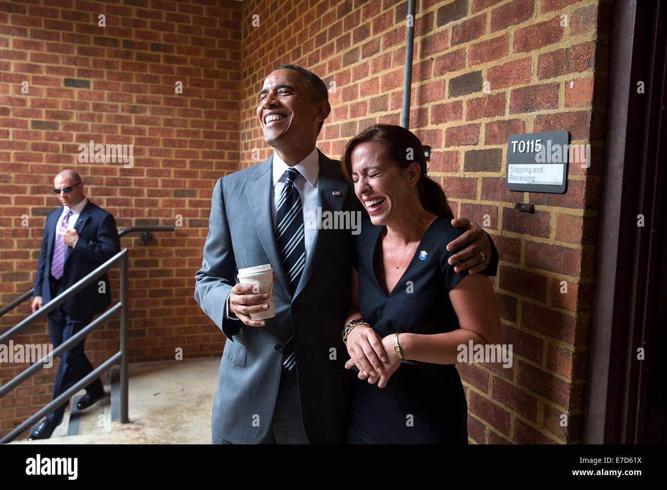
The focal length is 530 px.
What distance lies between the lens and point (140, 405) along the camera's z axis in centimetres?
380

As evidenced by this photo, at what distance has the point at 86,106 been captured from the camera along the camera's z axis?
4535 millimetres

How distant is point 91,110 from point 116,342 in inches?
78.9

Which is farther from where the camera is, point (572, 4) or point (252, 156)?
point (252, 156)

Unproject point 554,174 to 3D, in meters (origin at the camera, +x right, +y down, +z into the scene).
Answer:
(0.59, -0.19, 1.43)

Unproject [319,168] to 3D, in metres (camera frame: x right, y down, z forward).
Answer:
(-0.04, -0.24, 1.68)

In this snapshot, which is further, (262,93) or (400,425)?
(262,93)

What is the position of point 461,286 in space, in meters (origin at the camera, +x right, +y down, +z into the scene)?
(0.31, 0.10, 1.28)

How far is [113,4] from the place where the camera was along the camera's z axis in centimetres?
451

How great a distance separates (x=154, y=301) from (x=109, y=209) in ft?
2.95

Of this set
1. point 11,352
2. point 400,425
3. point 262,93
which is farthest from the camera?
point 11,352

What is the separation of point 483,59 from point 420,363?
997 millimetres

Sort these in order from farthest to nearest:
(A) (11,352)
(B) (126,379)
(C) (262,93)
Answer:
(A) (11,352) → (B) (126,379) → (C) (262,93)

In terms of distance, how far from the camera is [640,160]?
130cm

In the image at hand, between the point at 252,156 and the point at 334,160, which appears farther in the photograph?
the point at 252,156

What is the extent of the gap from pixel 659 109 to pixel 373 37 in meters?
1.54

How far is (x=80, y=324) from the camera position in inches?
156

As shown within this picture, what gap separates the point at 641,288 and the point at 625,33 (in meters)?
0.62

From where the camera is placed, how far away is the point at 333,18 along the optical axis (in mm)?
2979

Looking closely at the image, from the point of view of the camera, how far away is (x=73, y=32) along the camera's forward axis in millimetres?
4445

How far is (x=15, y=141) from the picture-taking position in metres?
4.36

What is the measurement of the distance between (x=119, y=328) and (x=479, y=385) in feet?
12.5
